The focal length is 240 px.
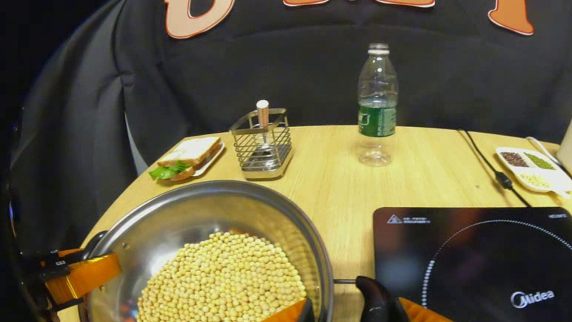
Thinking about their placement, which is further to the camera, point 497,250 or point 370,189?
point 370,189

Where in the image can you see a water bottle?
[376, 106]

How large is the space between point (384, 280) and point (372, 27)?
609 mm

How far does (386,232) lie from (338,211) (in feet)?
0.386

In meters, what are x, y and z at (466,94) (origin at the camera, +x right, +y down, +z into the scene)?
(0.469, -0.240, 0.493)

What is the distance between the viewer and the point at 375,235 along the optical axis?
20.3 centimetres

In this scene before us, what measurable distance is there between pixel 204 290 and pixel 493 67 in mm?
820

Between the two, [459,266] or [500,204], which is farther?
[500,204]

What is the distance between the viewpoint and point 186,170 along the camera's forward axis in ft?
1.503

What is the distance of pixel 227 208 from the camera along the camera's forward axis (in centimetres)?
27.1

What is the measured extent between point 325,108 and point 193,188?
456 millimetres

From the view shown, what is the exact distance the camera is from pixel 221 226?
27.7 cm

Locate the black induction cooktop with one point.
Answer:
(506, 277)

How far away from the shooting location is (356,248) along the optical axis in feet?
0.817

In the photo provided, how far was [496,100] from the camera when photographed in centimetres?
46.5

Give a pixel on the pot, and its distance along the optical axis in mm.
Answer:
(187, 210), 275 mm

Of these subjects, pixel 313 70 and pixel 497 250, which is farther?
pixel 313 70

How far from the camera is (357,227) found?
28.1cm

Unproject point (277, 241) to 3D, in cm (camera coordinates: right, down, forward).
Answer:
(-1.2, 9.3, 23.5)

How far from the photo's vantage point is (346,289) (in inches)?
7.72
